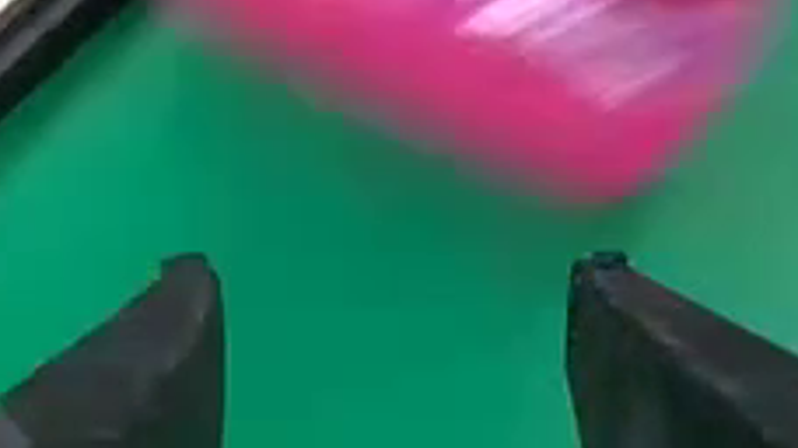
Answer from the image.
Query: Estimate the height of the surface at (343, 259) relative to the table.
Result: about 0.0 inches
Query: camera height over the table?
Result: about 11.8 inches
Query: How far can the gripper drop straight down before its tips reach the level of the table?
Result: about 7.9 inches
